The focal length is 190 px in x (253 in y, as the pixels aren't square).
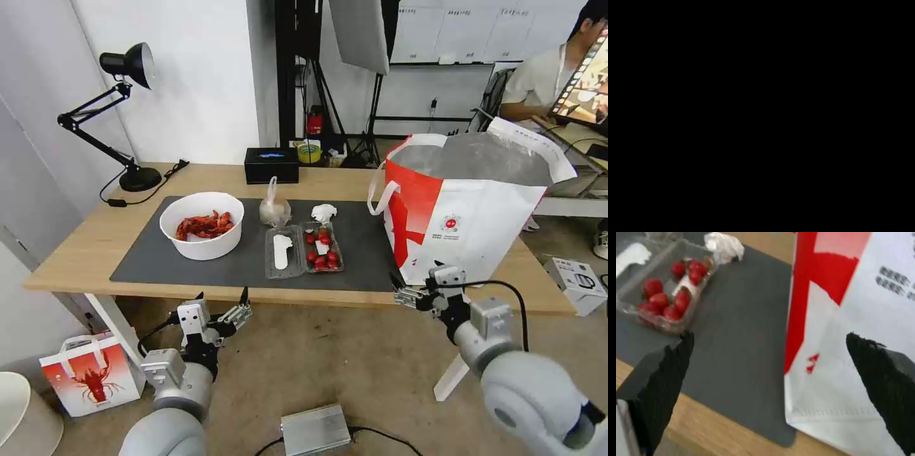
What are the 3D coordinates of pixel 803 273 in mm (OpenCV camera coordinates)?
(40, -55, 196)

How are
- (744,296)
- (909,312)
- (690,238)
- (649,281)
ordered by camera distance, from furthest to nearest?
(690,238)
(744,296)
(649,281)
(909,312)

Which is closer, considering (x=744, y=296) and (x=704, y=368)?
(x=704, y=368)

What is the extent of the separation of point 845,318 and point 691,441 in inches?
7.31

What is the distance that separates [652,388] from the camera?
0.08m

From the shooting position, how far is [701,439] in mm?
205

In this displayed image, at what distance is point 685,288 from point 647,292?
59 mm

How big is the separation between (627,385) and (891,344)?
18.9 cm

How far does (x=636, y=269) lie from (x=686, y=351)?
1.030 feet

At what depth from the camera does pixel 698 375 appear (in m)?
0.25

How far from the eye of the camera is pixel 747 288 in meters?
0.40

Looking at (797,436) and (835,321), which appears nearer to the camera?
(835,321)

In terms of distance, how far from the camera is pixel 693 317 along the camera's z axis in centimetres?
30.7

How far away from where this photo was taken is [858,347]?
11.6 centimetres

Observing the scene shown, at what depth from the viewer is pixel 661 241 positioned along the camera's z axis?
408 millimetres

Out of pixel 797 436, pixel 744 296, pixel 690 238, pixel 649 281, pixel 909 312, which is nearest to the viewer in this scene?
pixel 909 312

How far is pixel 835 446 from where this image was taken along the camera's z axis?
223 mm

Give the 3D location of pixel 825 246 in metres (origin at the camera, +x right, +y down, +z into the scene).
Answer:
(0.054, -0.067, 0.170)

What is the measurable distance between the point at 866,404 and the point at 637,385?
0.645ft

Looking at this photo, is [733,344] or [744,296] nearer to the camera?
[733,344]

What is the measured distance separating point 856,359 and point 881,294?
63 mm

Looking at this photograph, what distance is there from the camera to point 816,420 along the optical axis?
222mm

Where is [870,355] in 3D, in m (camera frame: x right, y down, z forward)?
(0.058, 0.005, 0.106)
